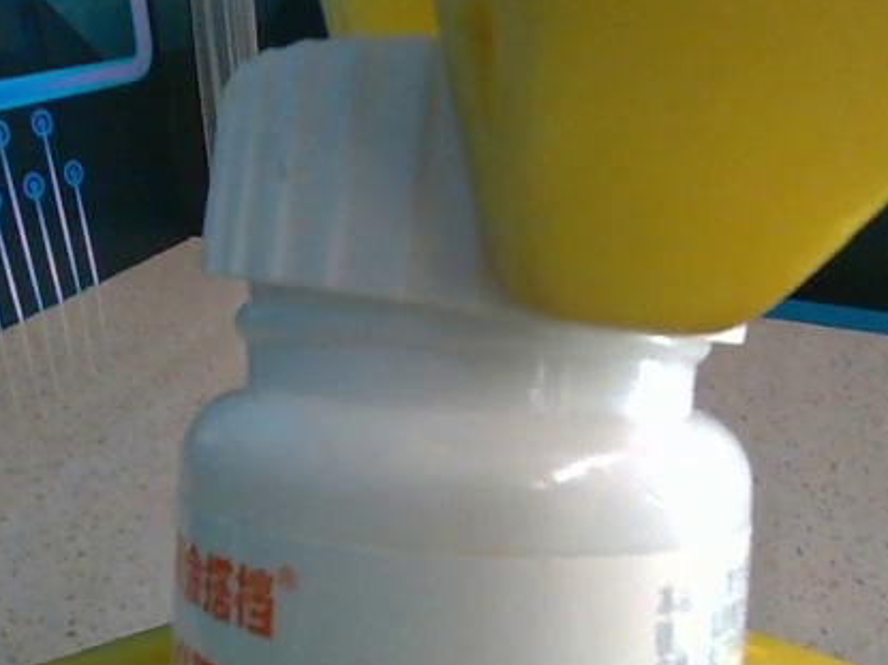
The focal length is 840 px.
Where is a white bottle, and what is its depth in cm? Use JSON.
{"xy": [469, 509], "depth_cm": 4.8}
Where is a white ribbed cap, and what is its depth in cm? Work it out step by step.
Position in the image: (341, 182)
Endpoints: (357, 295), (387, 40)
Apparent size = √((387 − 357)² + (295 − 40)²) = 257 px
Actual size ≈ 1.5 cm
Depth = focal length × actual size / apparent size = 840 × 1.5 / 257 = 4.9 cm
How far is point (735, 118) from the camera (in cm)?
3.9
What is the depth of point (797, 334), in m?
0.54
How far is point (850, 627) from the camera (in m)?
0.31
